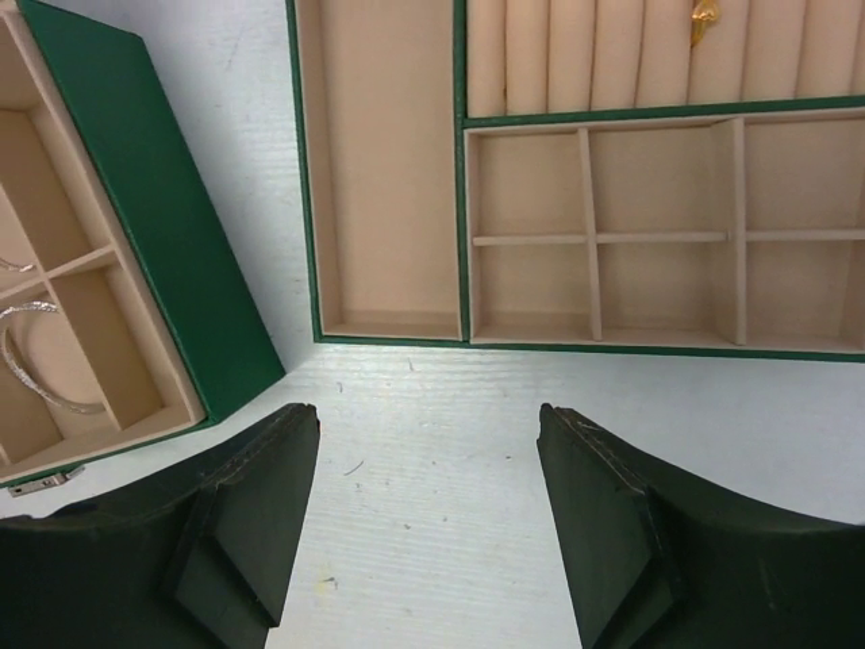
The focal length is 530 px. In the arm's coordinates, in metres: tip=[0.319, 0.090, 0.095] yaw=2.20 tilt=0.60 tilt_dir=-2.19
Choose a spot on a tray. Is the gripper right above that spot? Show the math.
Tray: at (385, 176)
Spot straight below the gripper: (458, 319)
Error right in the picture ≈ -0.036 m
Error up in the picture ≈ 0.054 m
Picture right, in the arm's axes = (cos(yaw), sin(yaw)) = (cos(2.20), sin(2.20)) = (-0.589, 0.808)
Picture up, in the arm's axes = (-sin(yaw), cos(yaw)) = (-0.808, -0.589)
Move = error right * picture right + error up * picture up = -0.036 * (-0.589, 0.808) + 0.054 * (-0.808, -0.589) = (-0.022, -0.061) m
Target = tip + move = (0.319, 0.090) + (-0.022, -0.061) = (0.297, 0.029) m
Distance to move = sqrt((-0.022)^2 + (-0.061)^2) = 0.065 m
Lined up (within 0.02 m)? 0.065 >= 0.02, so no
